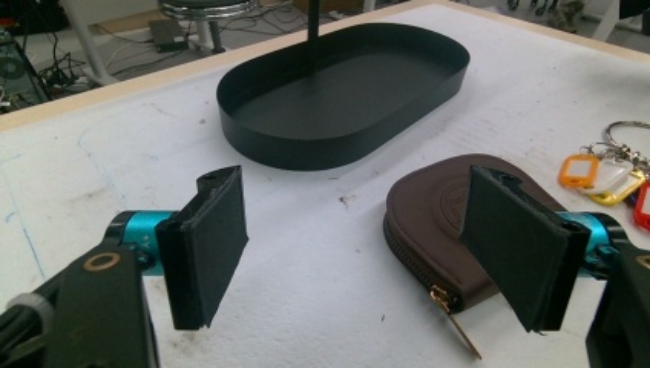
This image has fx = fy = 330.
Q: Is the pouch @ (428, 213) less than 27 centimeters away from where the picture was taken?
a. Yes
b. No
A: a
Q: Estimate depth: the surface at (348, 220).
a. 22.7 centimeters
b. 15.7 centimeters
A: a
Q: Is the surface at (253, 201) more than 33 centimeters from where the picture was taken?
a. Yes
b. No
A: b
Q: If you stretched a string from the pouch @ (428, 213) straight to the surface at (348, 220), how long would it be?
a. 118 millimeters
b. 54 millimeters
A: b
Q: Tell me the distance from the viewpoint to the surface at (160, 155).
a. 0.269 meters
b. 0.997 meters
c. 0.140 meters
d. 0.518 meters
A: a
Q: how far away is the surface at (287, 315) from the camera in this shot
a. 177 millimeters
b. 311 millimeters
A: a
